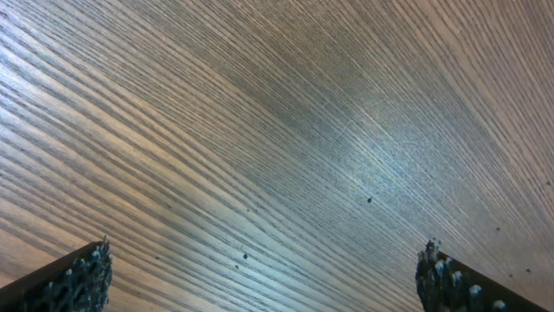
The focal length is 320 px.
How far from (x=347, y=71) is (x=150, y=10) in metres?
0.100

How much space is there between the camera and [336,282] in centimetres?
25.3

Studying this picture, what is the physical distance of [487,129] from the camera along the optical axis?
0.212 m

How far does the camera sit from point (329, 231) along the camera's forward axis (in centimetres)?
22.6

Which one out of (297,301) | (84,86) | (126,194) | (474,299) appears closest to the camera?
(474,299)

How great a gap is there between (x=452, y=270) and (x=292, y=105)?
11.4 centimetres

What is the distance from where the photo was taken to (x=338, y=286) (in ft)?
0.840

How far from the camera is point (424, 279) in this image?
9.4 cm

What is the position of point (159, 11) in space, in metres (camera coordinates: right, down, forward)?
(-0.052, -0.064, 0.139)

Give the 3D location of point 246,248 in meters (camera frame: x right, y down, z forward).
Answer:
(-0.020, 0.062, 0.216)

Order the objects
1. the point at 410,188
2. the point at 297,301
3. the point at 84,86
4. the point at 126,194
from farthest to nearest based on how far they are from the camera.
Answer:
the point at 297,301
the point at 410,188
the point at 126,194
the point at 84,86

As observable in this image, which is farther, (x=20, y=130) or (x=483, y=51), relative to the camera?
(x=483, y=51)

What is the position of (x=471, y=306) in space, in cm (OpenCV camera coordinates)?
(4.4, 3.4, 7.4)

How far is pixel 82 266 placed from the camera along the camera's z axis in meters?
0.080

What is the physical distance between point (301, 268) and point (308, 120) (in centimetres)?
11.7

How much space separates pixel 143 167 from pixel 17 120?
0.061 m

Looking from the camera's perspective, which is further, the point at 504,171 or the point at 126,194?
the point at 504,171

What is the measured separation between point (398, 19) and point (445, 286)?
0.432 feet

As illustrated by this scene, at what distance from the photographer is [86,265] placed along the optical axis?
8.2 centimetres

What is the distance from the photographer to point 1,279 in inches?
7.37

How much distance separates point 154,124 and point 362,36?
11.5 cm

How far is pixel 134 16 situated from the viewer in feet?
0.450
